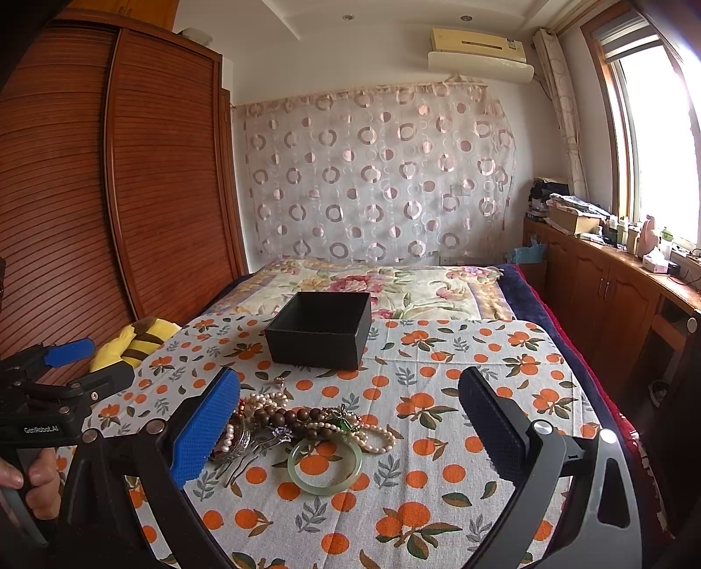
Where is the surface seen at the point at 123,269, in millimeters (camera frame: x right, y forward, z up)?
(-800, 704, 92)

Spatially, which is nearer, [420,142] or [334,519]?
[334,519]

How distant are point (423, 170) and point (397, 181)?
229 millimetres

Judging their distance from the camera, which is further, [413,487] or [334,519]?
[413,487]

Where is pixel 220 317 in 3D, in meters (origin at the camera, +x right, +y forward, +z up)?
(-0.267, 0.516, -0.047)

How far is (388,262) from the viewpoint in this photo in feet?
7.413

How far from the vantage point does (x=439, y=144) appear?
1.777 meters

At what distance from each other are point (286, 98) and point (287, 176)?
2.399 feet

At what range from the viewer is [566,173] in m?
1.487

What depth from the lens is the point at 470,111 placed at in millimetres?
1601

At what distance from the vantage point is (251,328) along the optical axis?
46.8 cm

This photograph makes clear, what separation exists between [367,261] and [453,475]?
84.51 inches

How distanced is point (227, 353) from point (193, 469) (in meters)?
0.368

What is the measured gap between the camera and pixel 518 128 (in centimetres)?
156.7

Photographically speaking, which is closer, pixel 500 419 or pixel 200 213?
pixel 500 419

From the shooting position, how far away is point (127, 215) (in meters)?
0.698

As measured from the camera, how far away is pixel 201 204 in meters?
1.121
